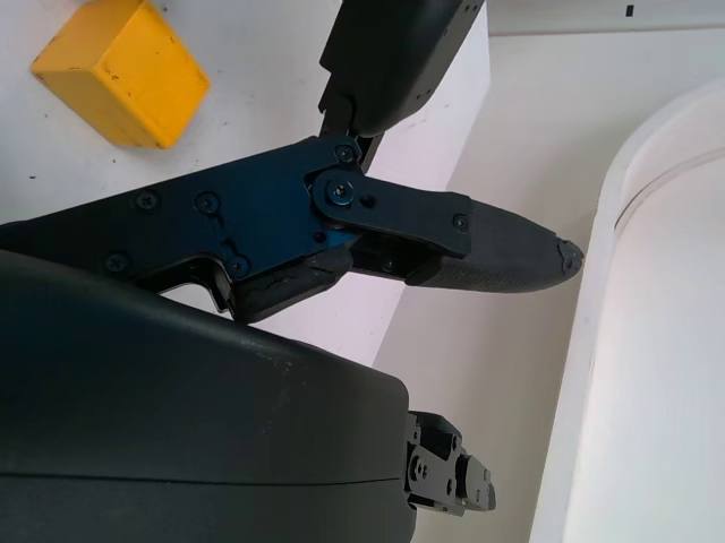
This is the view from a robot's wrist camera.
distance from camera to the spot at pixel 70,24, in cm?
The depth of the spot at pixel 70,24 is 22.1 centimetres.
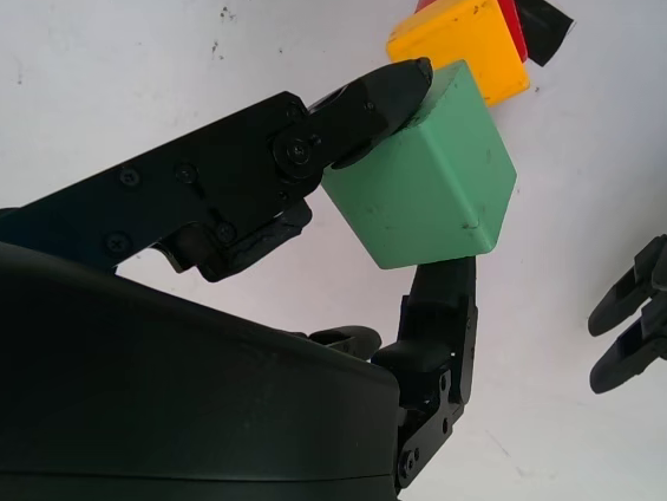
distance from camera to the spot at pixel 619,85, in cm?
The depth of the spot at pixel 619,85 is 28.3 centimetres.
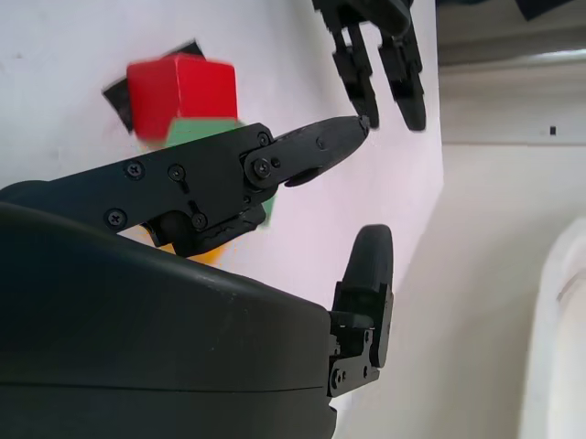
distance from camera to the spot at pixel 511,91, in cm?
The depth of the spot at pixel 511,91 is 192.1 centimetres.
